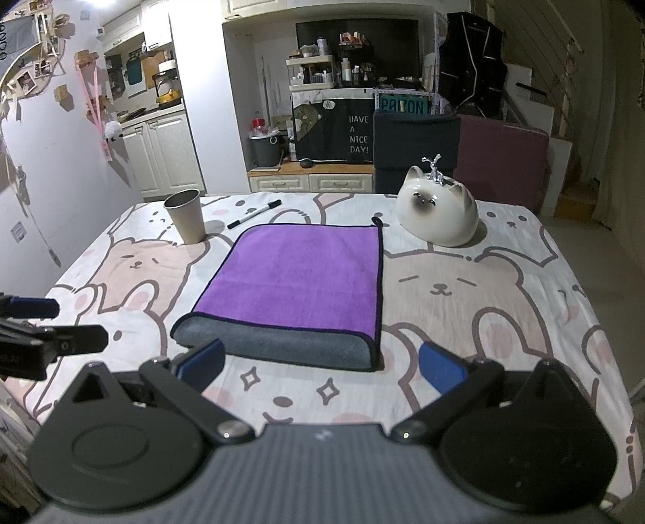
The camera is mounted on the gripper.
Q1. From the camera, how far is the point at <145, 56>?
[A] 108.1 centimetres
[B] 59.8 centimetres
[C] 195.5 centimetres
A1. C

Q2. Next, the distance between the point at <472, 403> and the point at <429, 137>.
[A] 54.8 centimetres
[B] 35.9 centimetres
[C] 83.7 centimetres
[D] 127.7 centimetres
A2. D

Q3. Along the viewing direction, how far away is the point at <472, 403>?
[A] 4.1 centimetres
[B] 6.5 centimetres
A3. B

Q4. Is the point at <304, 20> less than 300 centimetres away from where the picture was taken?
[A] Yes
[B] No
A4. A

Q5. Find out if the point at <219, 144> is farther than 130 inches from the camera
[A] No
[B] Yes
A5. A

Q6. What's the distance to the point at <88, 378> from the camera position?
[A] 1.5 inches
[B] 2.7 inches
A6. B

